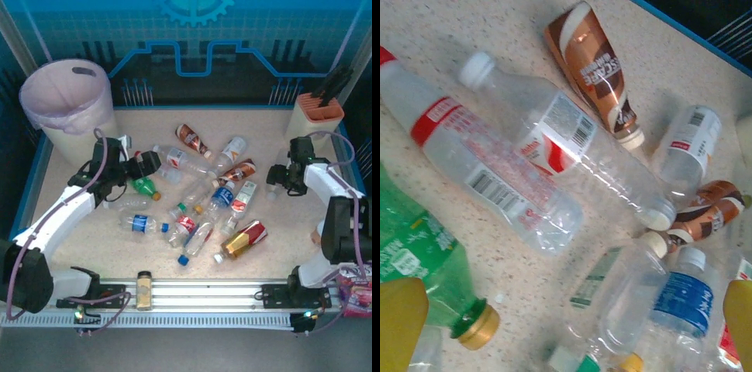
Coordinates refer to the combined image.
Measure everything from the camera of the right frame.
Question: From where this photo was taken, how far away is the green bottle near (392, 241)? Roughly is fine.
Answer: About 17 centimetres from the camera.

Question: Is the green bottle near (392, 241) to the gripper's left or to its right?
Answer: The answer is left.

